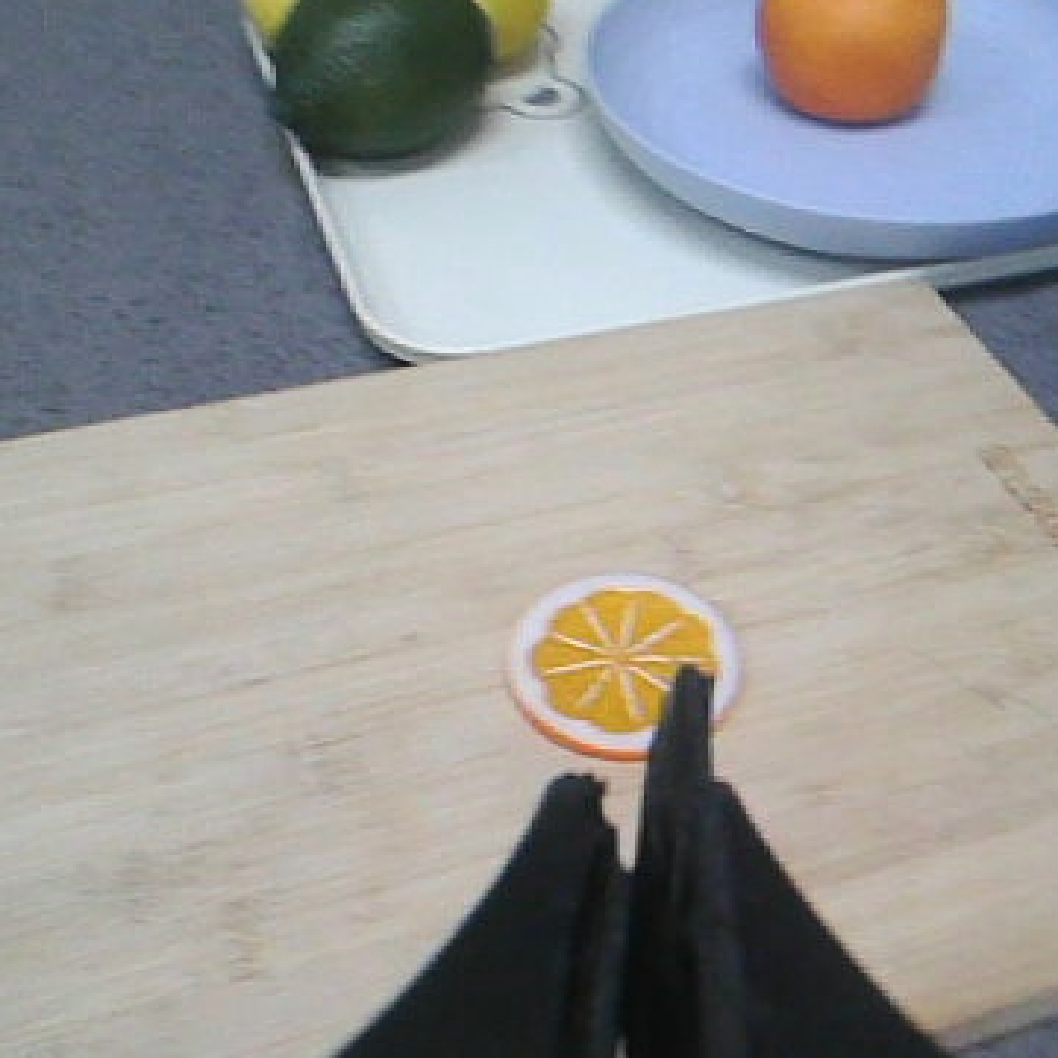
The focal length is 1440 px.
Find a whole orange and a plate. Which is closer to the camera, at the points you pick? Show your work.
Whole orange: pixel (850, 10), depth ≈ 52.8 cm
Plate: pixel (1047, 113), depth ≈ 58.2 cm
Depths: 52.8 < 58.2
Answer: whole orange
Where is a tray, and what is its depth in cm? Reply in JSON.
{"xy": [524, 236], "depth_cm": 51.0}
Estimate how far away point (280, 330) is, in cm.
46.7
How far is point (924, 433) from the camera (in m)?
0.42
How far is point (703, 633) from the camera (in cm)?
35.8
